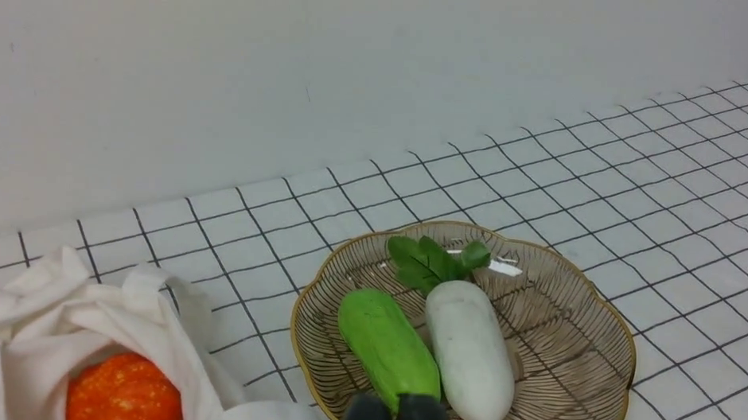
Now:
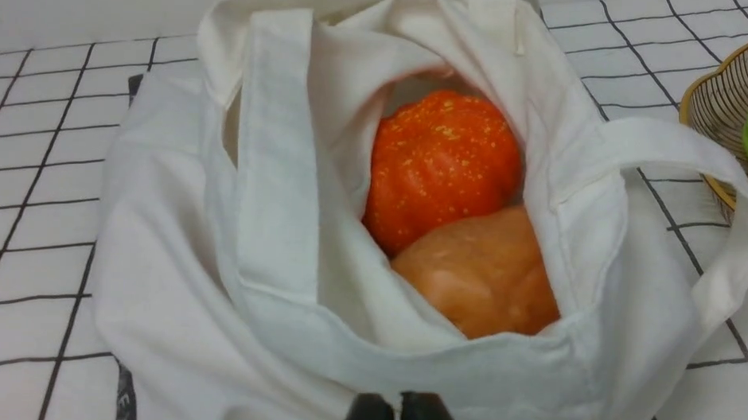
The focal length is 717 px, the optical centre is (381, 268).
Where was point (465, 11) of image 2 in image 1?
[121, 300]
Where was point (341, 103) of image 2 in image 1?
[33, 396]
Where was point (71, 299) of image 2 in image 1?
out of view
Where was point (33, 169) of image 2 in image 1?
out of view
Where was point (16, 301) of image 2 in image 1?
out of view
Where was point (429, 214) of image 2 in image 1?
out of view
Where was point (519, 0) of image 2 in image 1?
[159, 293]
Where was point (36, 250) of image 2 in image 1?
out of view
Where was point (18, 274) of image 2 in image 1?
out of view
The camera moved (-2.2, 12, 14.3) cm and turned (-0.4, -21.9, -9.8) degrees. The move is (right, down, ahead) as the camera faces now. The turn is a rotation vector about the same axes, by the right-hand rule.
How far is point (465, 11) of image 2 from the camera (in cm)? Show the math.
In image 1: (121, 300)
Lens distortion: small
With the camera's turn undone = (121, 300) rotated by (0.4, 21.9, 9.8) degrees = (403, 274)
Disparity in y = 274 − 11 = 263 px
Pixels from centre = 274 − 268 = 6 px
Depth = (focal length × move down − pixels from centre × move ahead) / disparity = (717 × 12 − 6 × 14.3) / 263 = (8604 − 85.8) / 263 = 8518.2 / 263 = 32.4 cm
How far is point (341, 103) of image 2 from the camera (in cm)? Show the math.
In image 1: (33, 396)
Lens distortion: small
With the camera's turn undone = (33, 396) rotated by (0.4, 21.9, 9.8) degrees = (316, 345)
Disparity in y = 345 − 103 = 242 px
Pixels from centre = 345 − 268 = 77 px
Depth = (focal length × move down − pixels from centre × move ahead) / disparity = (717 × 12 − 77 × 14.3) / 242 = (8604 − 1101.1) / 242 = 7502.9 / 242 = 31.0 cm
